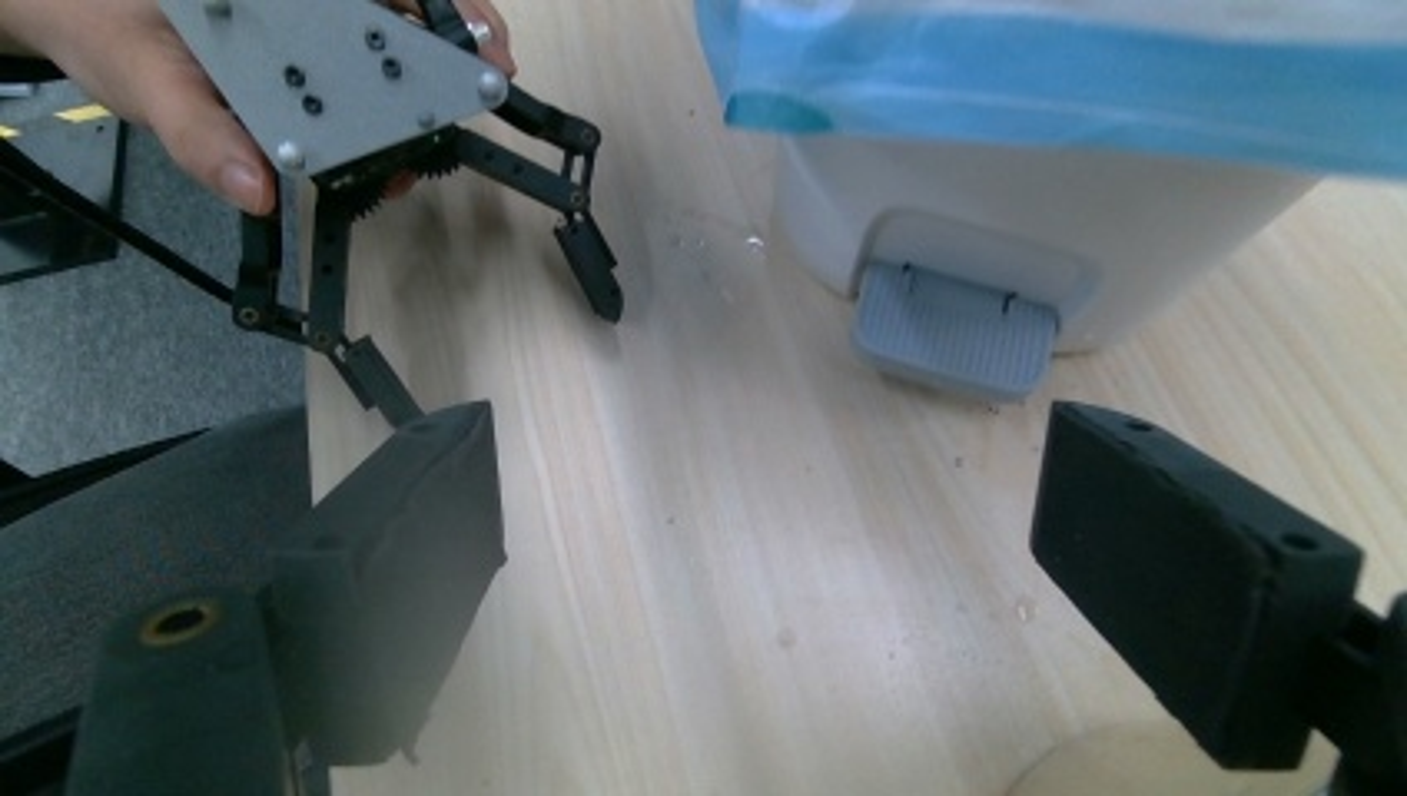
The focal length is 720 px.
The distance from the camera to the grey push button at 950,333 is 25.2 cm.
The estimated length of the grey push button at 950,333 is 6.6 cm.
